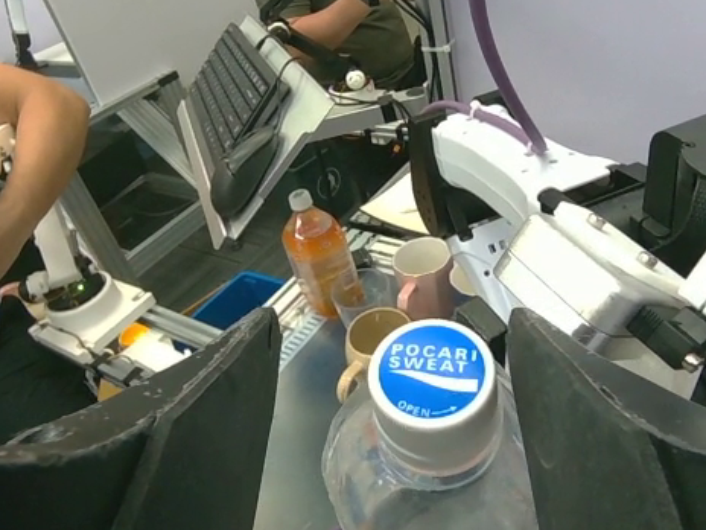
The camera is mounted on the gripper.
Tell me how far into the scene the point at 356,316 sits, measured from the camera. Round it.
85 cm.
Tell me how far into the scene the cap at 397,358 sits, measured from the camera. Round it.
14 cm.
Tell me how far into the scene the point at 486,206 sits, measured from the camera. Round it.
51 cm.
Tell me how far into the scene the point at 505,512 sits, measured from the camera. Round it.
14 cm.
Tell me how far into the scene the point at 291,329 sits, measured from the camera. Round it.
94 cm.
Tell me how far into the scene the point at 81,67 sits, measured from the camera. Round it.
199 cm.
